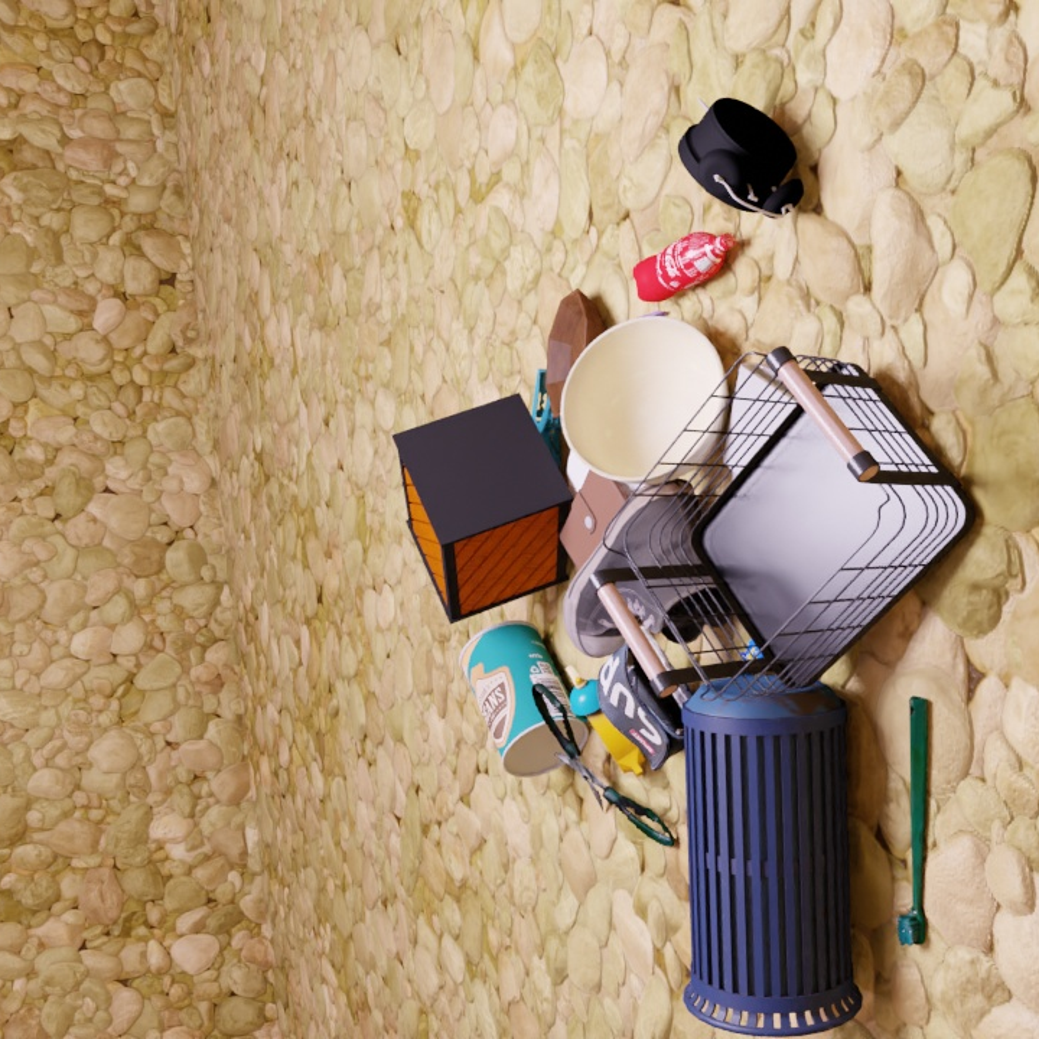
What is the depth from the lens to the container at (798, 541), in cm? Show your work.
Opposite edges: (637, 663), (893, 407)
Physical size across the line of sight ≈ 25.6 cm
Size in pixels = √((893 - 637)² + (663 - 407)²) = 362 px
Focal length ≈ 1320 px
Distance from the camera = focal length · physical size / size in pixels = 1320 · 25.6 / 362 = 93.3 cm
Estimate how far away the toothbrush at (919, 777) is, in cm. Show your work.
Opposite edges: (916, 696), (912, 944)
Physical size across the line of sight ≈ 18.2 cm
Size in pixels = √((916 - 912)² + (944 - 696)²) = 248 px
Distance from the camera = focal length · physical size / size in pixels = 1320 · 18.2 / 248 = 96.9 cm
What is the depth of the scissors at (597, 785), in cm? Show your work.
Opposite edges: (532, 686), (666, 846)
Physical size across the line of sight ≈ 21.1 cm
Size in pixels = √((666 - 532)² + (846 - 686)²) = 209 px
Distance from the camera = focal length · physical size / size in pixels = 1320 · 21.1 / 209 = 133.3 cm
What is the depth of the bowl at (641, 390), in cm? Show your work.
Opposite edges: (637, 317), (637, 485)
Physical size across the line of sight ≈ 14.7 cm
Size in pixels = 485 - 317 = 168 px
Distance from the camera = focal length · physical size / size in pixels = 1320 · 14.7 / 168 = 115.5 cm
